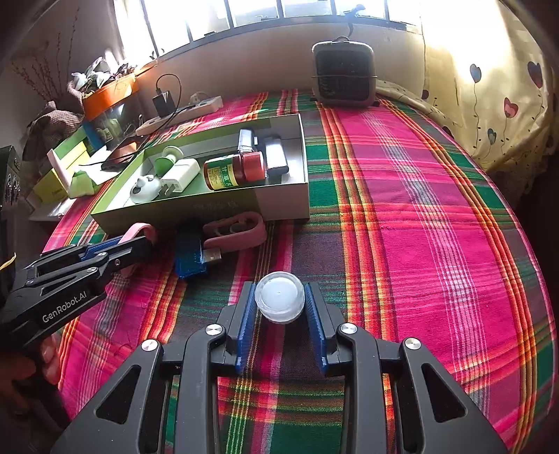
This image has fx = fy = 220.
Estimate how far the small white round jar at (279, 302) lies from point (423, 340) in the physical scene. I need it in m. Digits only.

0.090

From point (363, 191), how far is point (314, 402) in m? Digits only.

0.168

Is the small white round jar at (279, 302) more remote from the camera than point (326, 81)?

no

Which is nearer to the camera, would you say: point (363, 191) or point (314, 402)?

point (314, 402)

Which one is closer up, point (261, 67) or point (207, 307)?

point (207, 307)

